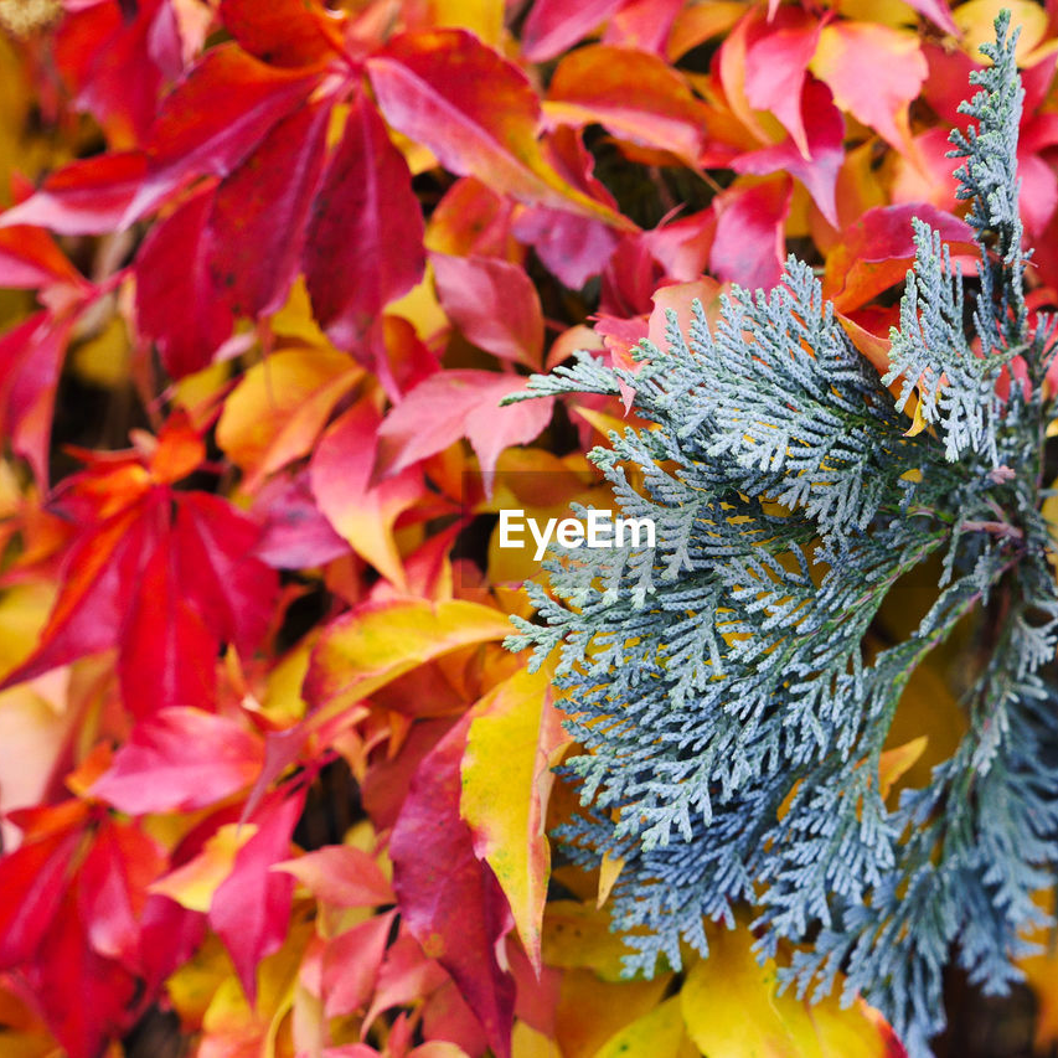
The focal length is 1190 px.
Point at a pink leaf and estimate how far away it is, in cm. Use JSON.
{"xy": [364, 231], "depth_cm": 36.0}
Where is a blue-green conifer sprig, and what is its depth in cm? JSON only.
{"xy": [795, 603], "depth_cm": 29.2}
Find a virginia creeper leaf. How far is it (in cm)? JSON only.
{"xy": [454, 889], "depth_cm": 32.4}
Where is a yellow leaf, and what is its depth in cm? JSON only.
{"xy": [512, 793], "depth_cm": 30.3}
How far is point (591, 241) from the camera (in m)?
0.37
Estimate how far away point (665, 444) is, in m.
0.28
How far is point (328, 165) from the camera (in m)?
0.36
